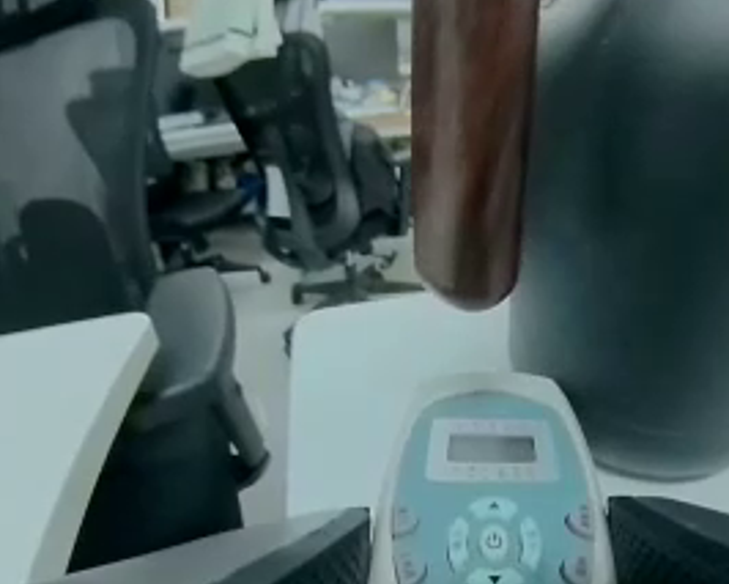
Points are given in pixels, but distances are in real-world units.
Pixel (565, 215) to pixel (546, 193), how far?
0.010 meters
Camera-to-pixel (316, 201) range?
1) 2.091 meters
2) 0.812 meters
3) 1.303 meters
3
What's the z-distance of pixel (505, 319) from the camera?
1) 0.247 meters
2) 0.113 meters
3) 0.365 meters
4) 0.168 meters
1
